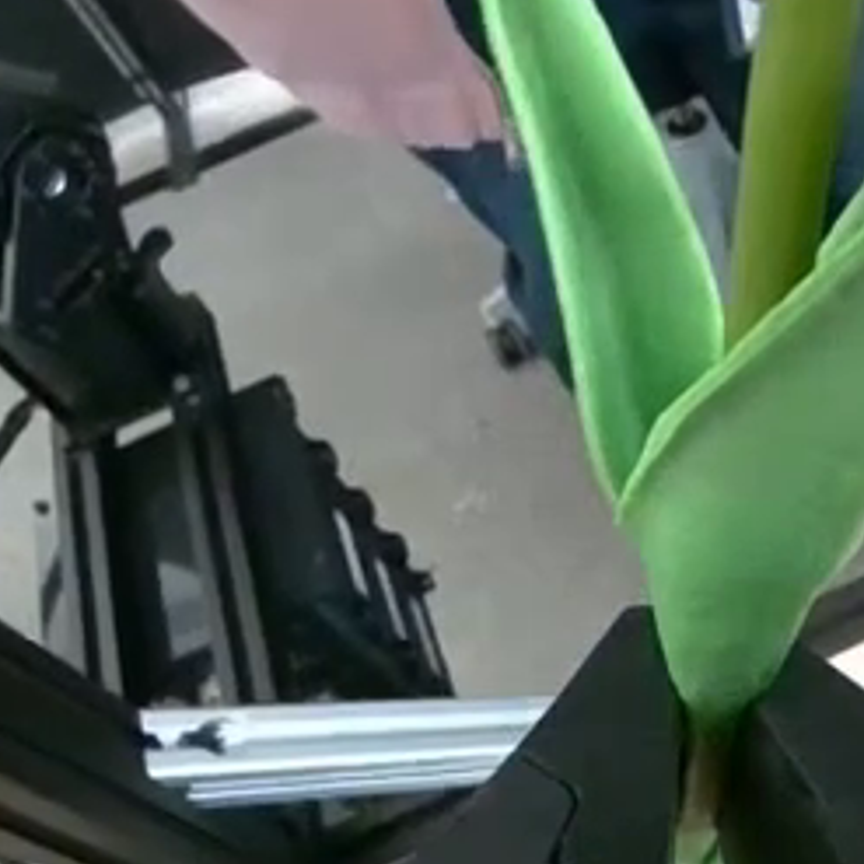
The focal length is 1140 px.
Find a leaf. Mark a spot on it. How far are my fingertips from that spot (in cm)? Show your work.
Where the fingertips would meet: at (715, 676), depth ≈ 10.9 cm
Leaf: at (631, 271), depth ≈ 9.3 cm
Ahead = object depth − fingertip depth = 9.3 − 10.9 = -1.6 cm
Right of the fingertips ≈ -0.8 cm
Down from the fingertips ≈ -3.6 cm
Straight-line distance = √(ahead² + right² + down²) = √((-1.6)² + (-0.8)² + (-3.6)²) = 4.0 cm
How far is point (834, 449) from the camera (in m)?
0.086
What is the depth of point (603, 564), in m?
1.480
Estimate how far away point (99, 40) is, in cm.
202.1
